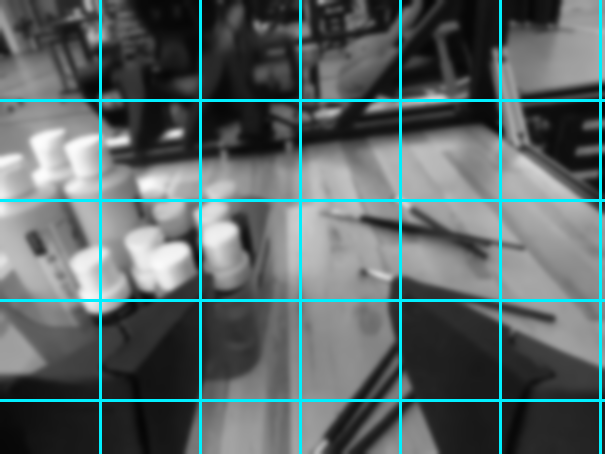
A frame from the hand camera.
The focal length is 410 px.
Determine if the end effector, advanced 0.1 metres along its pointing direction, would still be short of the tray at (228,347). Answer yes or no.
yes
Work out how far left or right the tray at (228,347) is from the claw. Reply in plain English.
It's 0.037 metres to the left.
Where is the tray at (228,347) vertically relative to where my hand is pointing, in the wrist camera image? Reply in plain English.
A correction of 0.113 metres down.
